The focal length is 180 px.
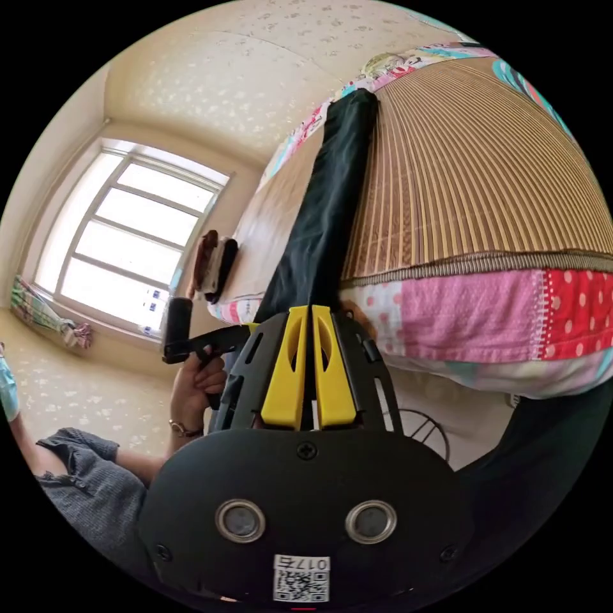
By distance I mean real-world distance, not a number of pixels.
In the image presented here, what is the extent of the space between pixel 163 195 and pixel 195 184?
0.39 meters

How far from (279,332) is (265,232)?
48.3cm

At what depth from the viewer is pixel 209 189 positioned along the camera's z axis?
1560 millimetres

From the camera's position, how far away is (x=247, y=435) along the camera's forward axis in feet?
0.15

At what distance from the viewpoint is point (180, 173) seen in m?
1.33

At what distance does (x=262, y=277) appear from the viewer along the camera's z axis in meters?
0.39

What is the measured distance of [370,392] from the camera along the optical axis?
67 millimetres

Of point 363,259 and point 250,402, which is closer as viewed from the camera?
point 250,402

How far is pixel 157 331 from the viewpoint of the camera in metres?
1.31

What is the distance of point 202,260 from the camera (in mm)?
770

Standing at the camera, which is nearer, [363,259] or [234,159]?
[363,259]

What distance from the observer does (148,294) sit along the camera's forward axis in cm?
127.9

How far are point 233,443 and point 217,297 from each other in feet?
3.05

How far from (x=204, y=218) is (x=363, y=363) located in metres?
2.07

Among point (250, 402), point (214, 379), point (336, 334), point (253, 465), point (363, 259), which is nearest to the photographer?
point (253, 465)

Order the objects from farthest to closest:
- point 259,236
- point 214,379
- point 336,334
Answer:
1. point 259,236
2. point 214,379
3. point 336,334

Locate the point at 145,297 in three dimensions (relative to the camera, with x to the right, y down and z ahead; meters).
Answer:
(-1.486, -0.150, 1.264)

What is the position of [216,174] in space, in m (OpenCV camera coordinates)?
(-0.954, -1.485, 1.431)

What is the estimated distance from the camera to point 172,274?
56.48 inches

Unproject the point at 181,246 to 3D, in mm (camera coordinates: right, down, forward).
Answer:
(-1228, -662, 1449)

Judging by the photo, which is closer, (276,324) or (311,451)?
(311,451)

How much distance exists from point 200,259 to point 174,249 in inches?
42.73

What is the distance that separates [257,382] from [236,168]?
2.27m
